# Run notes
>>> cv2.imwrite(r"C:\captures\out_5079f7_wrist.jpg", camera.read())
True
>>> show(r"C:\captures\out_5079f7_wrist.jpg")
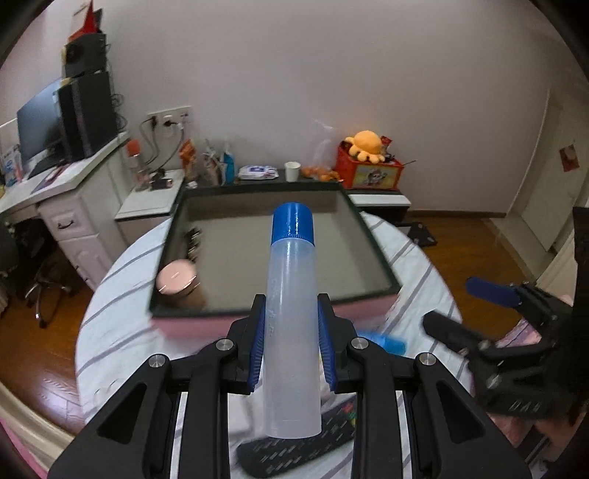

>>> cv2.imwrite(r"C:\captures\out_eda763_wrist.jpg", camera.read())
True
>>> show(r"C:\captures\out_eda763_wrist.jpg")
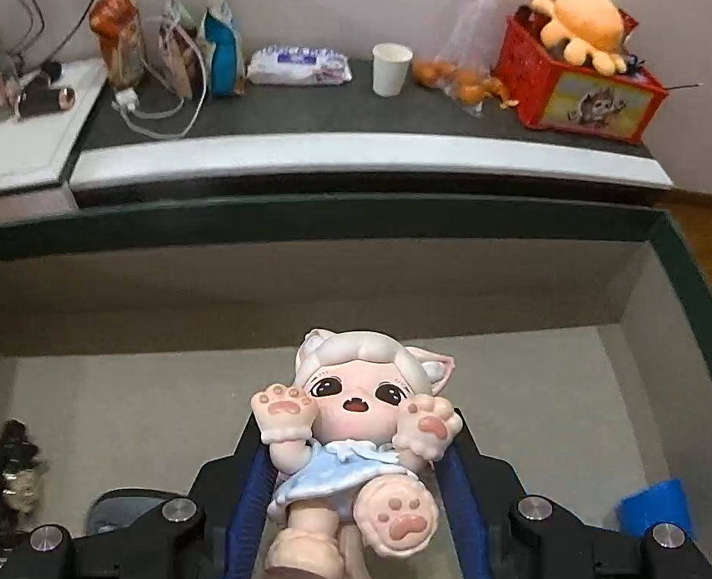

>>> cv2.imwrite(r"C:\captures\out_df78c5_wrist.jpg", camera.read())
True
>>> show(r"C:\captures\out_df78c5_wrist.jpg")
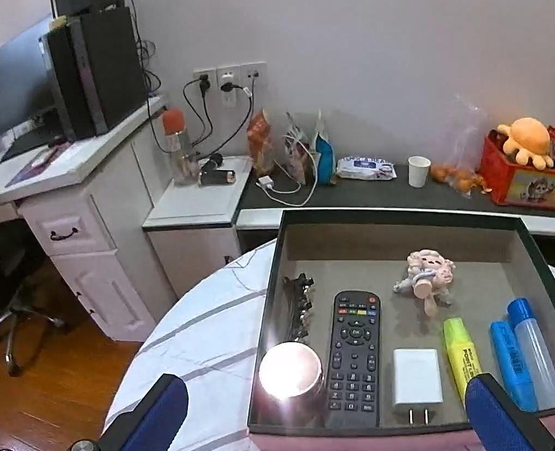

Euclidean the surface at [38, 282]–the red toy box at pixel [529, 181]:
88.3 inches
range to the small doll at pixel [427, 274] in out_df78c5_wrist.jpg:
11.0 inches
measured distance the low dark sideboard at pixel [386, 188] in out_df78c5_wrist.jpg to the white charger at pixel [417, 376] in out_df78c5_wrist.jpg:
34.6 inches
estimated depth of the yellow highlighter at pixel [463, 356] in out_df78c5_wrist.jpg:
9.4 inches
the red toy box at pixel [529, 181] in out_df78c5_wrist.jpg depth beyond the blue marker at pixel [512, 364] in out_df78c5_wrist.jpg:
25.1 inches
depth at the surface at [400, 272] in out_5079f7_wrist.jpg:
12.5 inches
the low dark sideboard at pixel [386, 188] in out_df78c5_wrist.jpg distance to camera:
40.8 inches
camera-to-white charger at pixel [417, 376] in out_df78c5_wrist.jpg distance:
8.9 inches
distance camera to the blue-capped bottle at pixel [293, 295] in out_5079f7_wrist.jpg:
4.1 inches
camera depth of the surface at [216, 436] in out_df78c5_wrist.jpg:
9.1 inches
